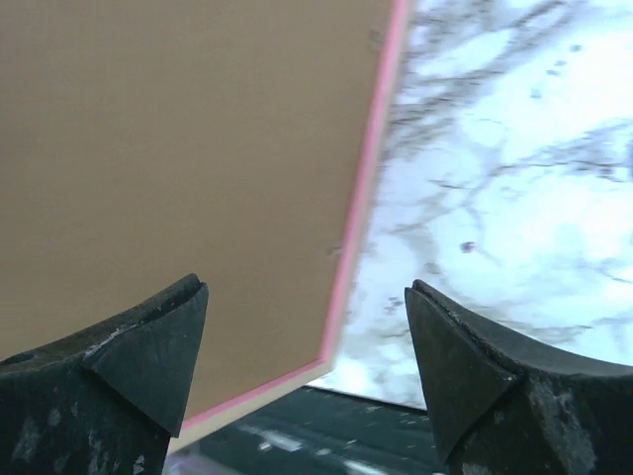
What is the distance between the camera and the spot at pixel (203, 272)? Tell me briefly.
Around 9.5 inches.
What is the distance between the camera and the spot at pixel (514, 205)? Tell me briefly.
Around 11.3 inches.
What is the distance between the camera and the spot at pixel (350, 76)? Tell me briefly.
Around 11.4 inches.
What is the distance between the camera and the spot at pixel (64, 128)? Tell me briefly.
Around 6.4 inches.
What is the distance between the camera and the spot at pixel (216, 44)? Tell me briefly.
Around 8.0 inches.
What is the distance between the camera and the spot at pixel (598, 177)? Tell me briefly.
Around 10.1 inches.
Give me the depth of the spot at pixel (119, 395). Tell me briefly.
3.5 inches, roughly.
